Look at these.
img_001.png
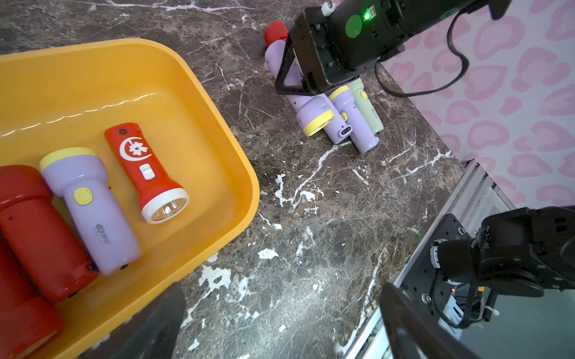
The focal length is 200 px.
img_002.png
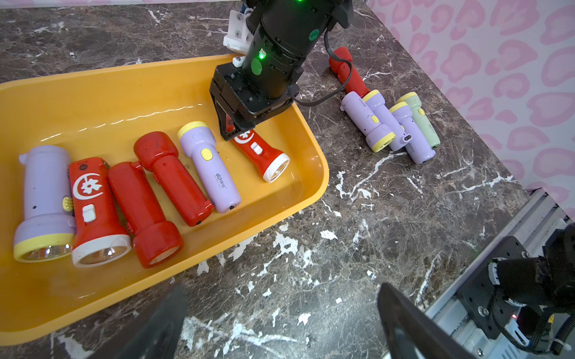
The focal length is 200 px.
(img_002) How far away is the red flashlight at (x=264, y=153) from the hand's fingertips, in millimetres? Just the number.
214
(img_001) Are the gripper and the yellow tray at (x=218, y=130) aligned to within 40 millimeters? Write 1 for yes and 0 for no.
0
